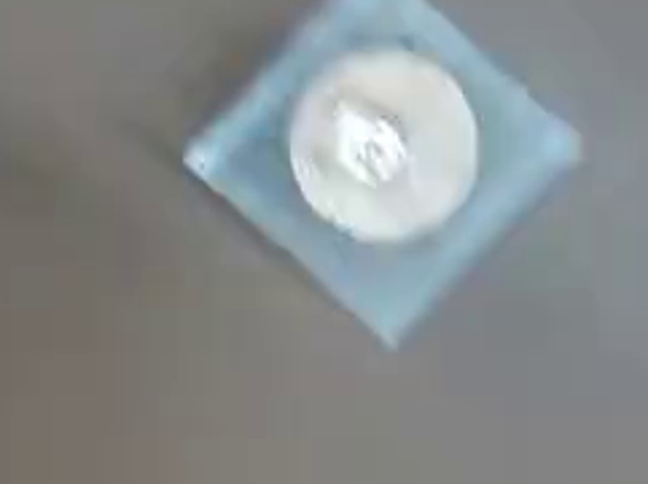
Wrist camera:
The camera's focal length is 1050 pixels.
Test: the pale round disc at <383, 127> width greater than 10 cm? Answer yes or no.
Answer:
no
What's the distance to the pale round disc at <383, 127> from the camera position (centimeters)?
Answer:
roughly 45.8 cm
